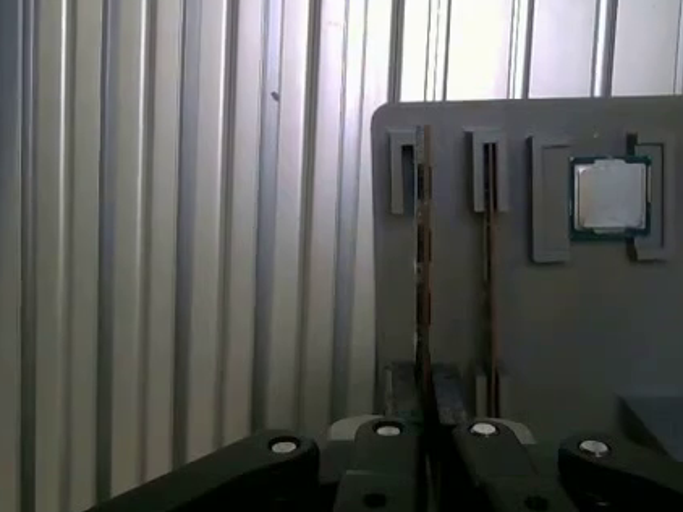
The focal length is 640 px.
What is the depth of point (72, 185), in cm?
31.1
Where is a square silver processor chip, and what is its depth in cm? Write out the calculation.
Location: (610, 185)
Edges: (610, 157), (610, 235)
Apparent span = 235 − 157 = 78 px
True span ≈ 3.5 cm
Depth = focal length × true span / apparent span = 640 × 3.5 / 78 = 28.7 cm
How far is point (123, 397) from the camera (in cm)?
31.8
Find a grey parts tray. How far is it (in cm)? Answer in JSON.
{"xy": [604, 321], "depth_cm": 30.0}
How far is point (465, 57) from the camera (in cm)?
29.9
